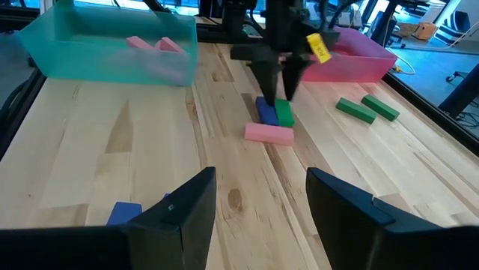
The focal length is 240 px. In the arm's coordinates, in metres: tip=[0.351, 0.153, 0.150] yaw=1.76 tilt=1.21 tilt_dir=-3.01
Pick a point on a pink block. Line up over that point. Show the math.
Pink block: pixel (265, 133)
Where the gripper would land: below the picture
Gap right in the picture ≈ 0.042 m
Gap up in the picture ≈ 0.204 m
Picture right, in the arm's axes = (cos(yaw), sin(yaw)) = (cos(1.76), sin(1.76)) = (-0.188, 0.982)
Picture up, in the arm's axes = (-sin(yaw), cos(yaw)) = (-0.982, -0.188)
Move = gap right × picture right + gap up × picture up = 0.042 × (-0.188, 0.982) + 0.204 × (-0.982, -0.188) = (-0.208, 0.003) m
Goal = tip + move = (0.351, 0.153) + (-0.208, 0.003) = (0.143, 0.156) m
Length of the move = √((-0.208)² + 0.003²) = 0.208 m
Lined up to begin with (within 0.02 m)? 0.208 ≥ 0.02, so no
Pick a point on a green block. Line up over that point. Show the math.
Green block: pixel (361, 112)
Where the gripper would land: below the picture
Gap right in the picture ≈ 0.236 m
Gap up in the picture ≈ 0.305 m
Picture right, in the arm's axes = (cos(yaw), sin(yaw)) = (cos(1.76), sin(1.76)) = (-0.188, 0.982)
Picture up, in the arm's axes = (-sin(yaw), cos(yaw)) = (-0.982, -0.188)
Move = gap right × picture right + gap up × picture up = 0.236 × (-0.188, 0.982) + 0.305 × (-0.982, -0.188) = (-0.344, 0.174) m
Goal = tip + move = (0.351, 0.153) + (-0.344, 0.174) = (0.007, 0.327) m
Length of the move = √((-0.344)² + 0.174²) = 0.386 m
Lined up to begin with (within 0.02 m)? 0.386 ≥ 0.02, so no
